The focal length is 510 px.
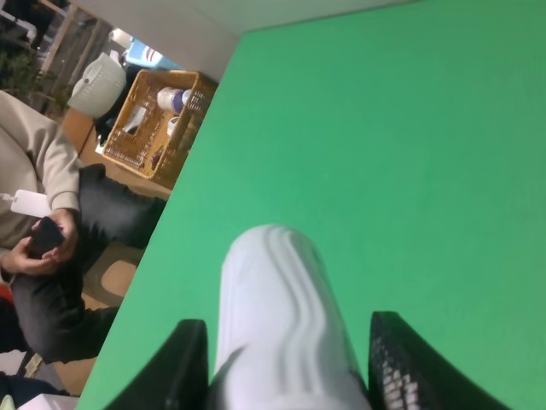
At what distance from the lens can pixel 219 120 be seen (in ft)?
2.327

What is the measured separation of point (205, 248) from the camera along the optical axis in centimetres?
60.6

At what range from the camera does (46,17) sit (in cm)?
401.6

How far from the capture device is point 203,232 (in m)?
0.624

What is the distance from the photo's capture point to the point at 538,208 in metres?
0.332

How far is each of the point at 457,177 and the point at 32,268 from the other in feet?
3.538

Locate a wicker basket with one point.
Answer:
(163, 120)

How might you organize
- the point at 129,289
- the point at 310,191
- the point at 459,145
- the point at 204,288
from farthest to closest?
the point at 129,289
the point at 204,288
the point at 310,191
the point at 459,145

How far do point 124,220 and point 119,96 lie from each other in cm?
52.2

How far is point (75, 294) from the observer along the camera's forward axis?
4.309 feet

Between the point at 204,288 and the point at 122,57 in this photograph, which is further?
the point at 122,57

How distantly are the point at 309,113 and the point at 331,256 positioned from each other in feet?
0.602

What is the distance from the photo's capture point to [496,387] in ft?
1.010

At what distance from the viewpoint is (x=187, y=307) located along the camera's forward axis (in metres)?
0.585

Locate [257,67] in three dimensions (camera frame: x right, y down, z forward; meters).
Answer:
(-0.018, -0.187, 0.692)

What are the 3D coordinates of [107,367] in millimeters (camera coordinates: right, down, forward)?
(-209, 206, 665)

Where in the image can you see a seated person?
(42,213)

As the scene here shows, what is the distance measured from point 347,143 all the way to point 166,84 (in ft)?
3.501

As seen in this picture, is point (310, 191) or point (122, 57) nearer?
point (310, 191)
